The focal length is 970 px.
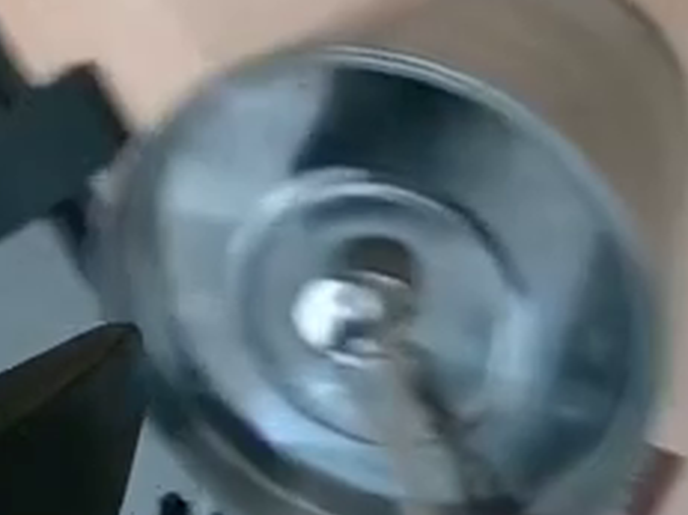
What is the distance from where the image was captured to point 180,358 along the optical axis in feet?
0.435

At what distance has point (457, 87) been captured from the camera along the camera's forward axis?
0.105m

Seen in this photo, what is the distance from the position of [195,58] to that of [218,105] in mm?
107

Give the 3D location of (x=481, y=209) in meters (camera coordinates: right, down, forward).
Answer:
(0.016, -0.006, 0.112)

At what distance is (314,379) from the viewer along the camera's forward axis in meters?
0.129

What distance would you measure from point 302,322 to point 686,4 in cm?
10.0

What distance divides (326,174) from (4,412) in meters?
0.047

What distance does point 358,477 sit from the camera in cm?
13.3

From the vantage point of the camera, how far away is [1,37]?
9.16 inches

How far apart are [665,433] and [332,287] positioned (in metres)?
0.121

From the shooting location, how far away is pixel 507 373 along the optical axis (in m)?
0.120

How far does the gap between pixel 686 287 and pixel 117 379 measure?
0.435 ft

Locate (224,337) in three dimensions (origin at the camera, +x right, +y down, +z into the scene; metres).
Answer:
(-0.016, 0.010, 0.130)

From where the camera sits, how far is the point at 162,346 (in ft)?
0.433

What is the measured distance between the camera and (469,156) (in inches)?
4.31

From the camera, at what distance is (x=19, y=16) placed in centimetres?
22.9

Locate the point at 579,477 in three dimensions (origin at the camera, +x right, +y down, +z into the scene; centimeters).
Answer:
(3.0, 2.7, 12.1)
